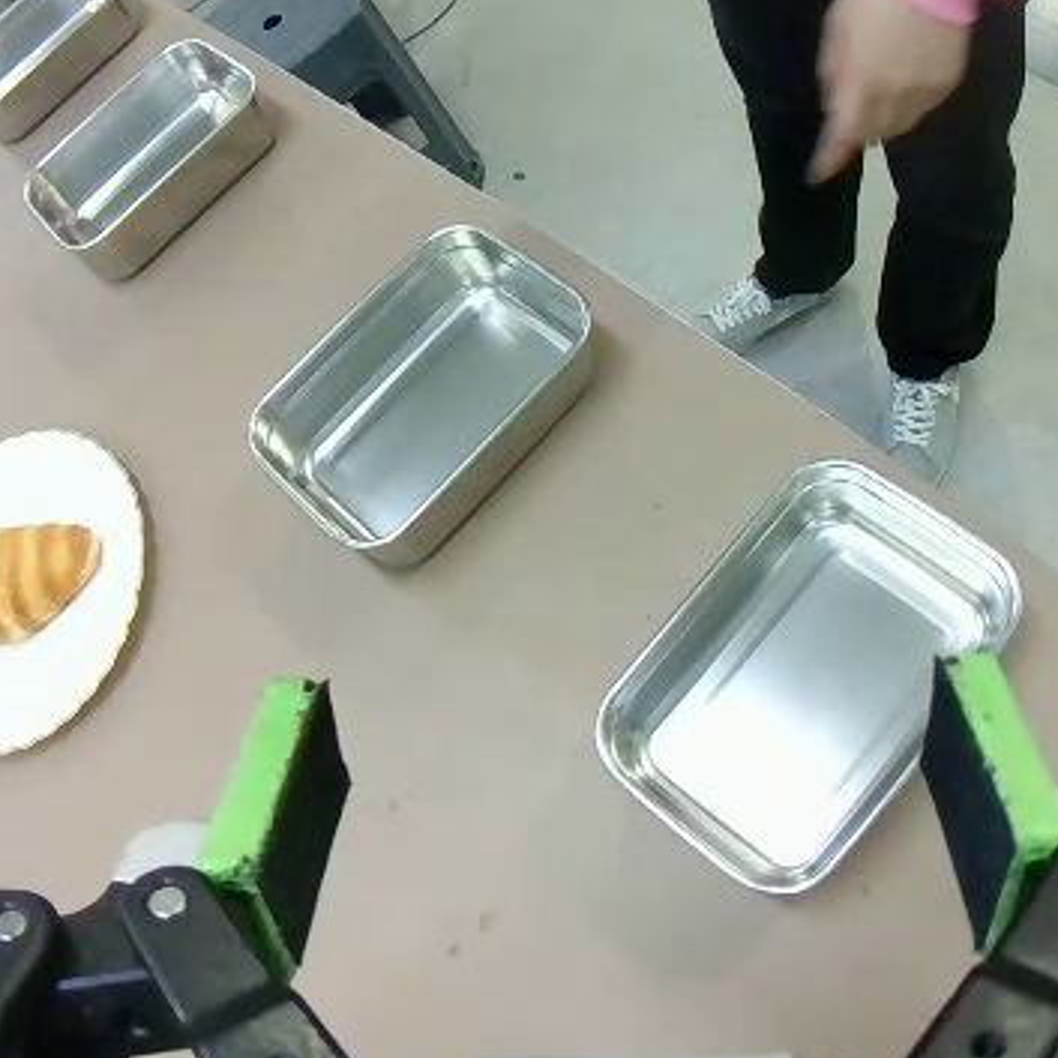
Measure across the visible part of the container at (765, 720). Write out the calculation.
Real span ~ 19.0 cm
Opposite edges: (677, 832), (940, 517)
Apparent span = sqrt((940 - 677)**2 + (832 - 517)**2) = 410 px
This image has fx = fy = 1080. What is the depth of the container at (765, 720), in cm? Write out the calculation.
Distance = focal length * real span / apparent span = 1080 * 19.0 / 410 = 50.0 cm
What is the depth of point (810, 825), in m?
0.475
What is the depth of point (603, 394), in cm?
61.2
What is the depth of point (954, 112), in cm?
99.4
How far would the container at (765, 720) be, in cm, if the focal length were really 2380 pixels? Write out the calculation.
Distance = focal length * real span / apparent span = 2380 * 19.0 / 410 = 110.3 cm
